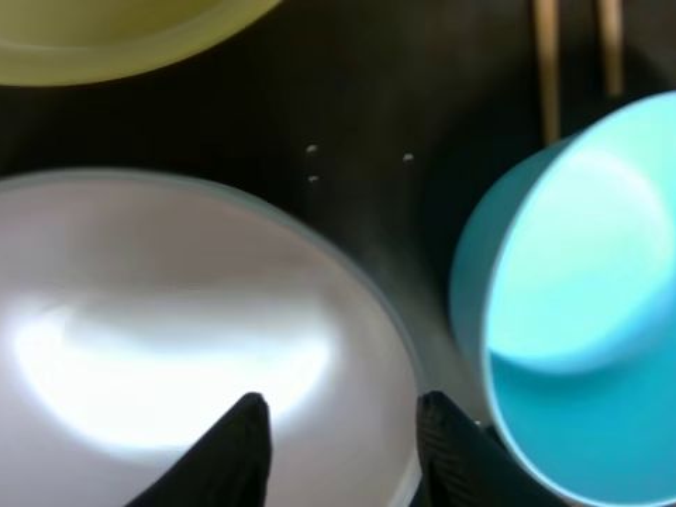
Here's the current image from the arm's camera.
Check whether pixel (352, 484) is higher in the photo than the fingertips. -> no
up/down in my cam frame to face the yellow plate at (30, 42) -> up
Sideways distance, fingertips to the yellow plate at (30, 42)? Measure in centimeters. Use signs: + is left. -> 8.0
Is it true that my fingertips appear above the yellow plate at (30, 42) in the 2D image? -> no
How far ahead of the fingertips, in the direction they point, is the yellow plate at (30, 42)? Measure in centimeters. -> 6.0
